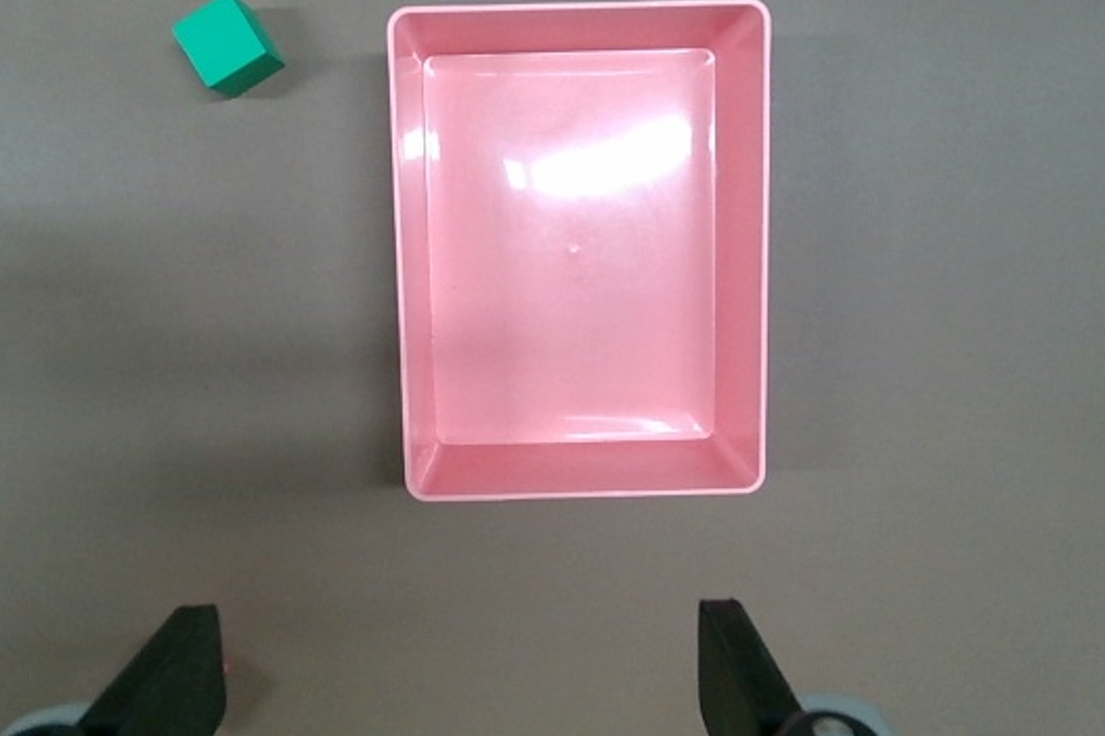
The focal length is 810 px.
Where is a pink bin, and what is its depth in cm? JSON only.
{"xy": [581, 145], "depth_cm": 60.9}
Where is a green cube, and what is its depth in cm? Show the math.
Position in the image: (223, 36)
Edge pixels: (203, 7), (252, 85)
Apparent size = √((252 - 203)² + (85 - 7)²) = 92 px
Physical size ≈ 6.1 cm
Depth = focal length · physical size / apparent size = 810 · 6.1 / 92 = 53.7 cm
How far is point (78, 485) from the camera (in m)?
0.65
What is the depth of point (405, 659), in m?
0.67
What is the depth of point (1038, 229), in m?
0.61
